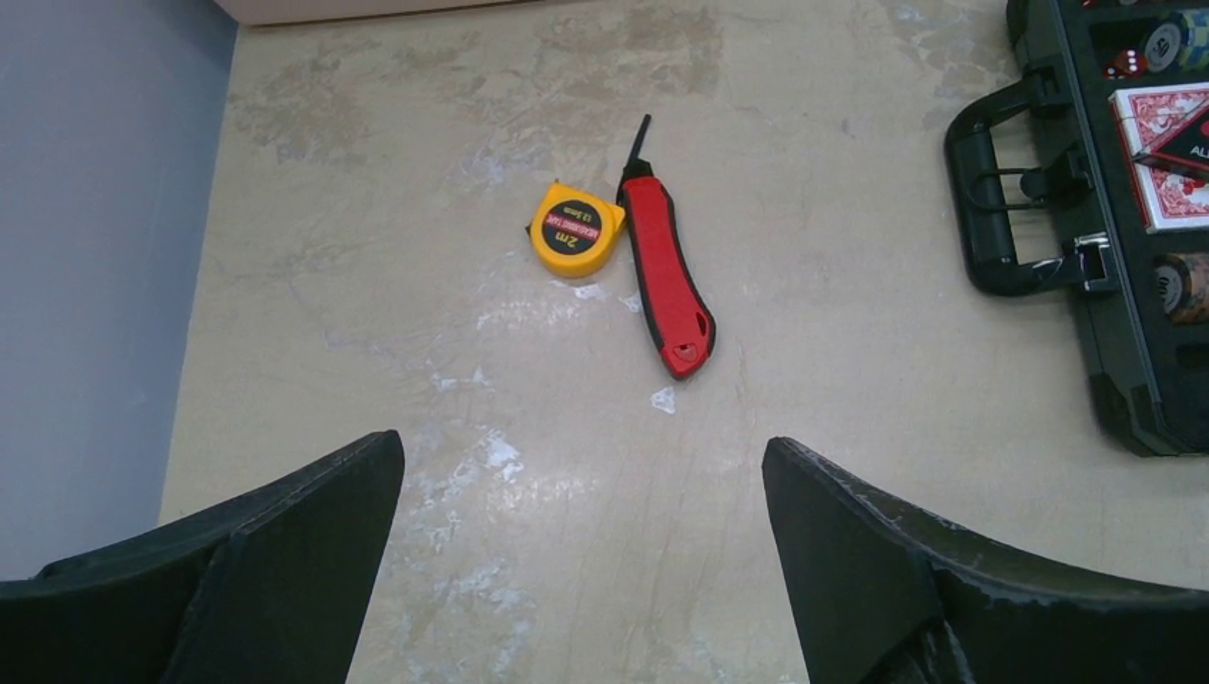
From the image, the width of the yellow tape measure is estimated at 6 cm.
